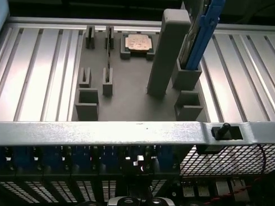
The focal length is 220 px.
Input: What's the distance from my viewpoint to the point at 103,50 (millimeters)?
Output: Depth: 421 mm.
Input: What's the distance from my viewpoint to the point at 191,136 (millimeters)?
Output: Depth: 140 mm.
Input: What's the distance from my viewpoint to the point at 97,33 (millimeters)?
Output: Depth: 446 mm.
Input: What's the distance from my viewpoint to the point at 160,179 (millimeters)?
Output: Depth: 179 mm.
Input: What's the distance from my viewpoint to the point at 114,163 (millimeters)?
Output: Depth: 162 mm.
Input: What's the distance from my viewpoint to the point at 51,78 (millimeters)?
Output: Depth: 378 mm.
